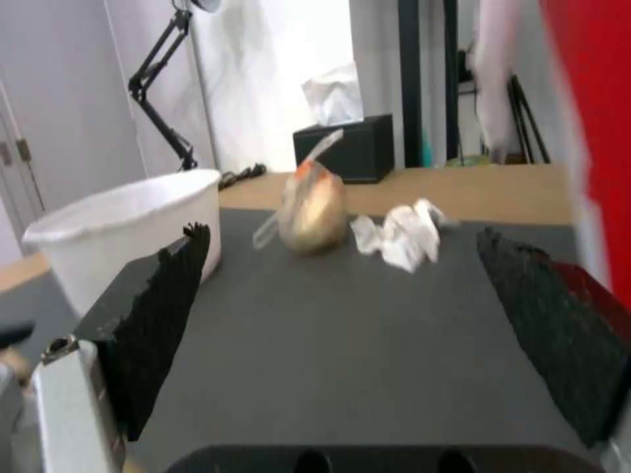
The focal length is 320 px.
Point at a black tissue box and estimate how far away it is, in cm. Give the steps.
Pixel: (362, 158)
Edges: (296, 158), (393, 147)
Apparent size = √((393 - 296)² + (158 - 147)²) = 98 px
Actual size ≈ 22.6 cm
Distance = focal length × actual size / apparent size = 320 × 22.6 / 98 = 73.8 cm
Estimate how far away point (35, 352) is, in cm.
33.8
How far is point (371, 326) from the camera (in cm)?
28.8
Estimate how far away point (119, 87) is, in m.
1.205
